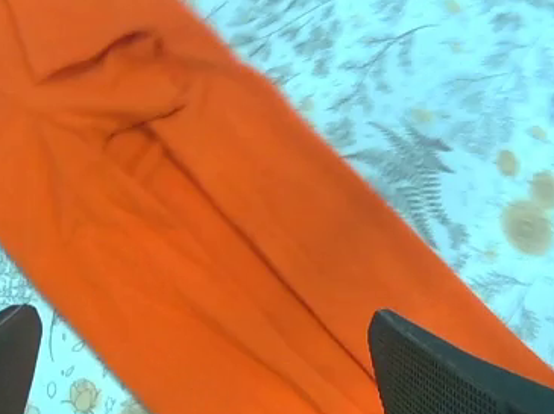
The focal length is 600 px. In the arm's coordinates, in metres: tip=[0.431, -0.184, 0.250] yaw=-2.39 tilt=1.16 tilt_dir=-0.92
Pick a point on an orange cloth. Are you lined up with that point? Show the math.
Orange cloth: at (147, 178)
Where the gripper would land if lowered straight down: (118, 376)
Offset right in the picture: about 0.013 m
Offset up in the picture: about 0.131 m
Picture right, in the arm's axes = (cos(yaw), sin(yaw)) = (cos(-2.39), sin(-2.39)) = (-0.731, -0.683)
Picture up, in the arm's axes = (-sin(yaw), cos(yaw)) = (0.683, -0.731)
Move = offset right * picture right + offset up * picture up = 0.013 * (-0.731, -0.683) + 0.131 * (0.683, -0.731) = (0.080, -0.105) m
Goal = tip + move = (0.431, -0.184) + (0.080, -0.105) = (0.511, -0.289) m
Distance to move = sqrt(0.080^2 + (-0.105)^2) = 0.132 m
Lined up (within 0.02 m)? 0.132 >= 0.02, so no
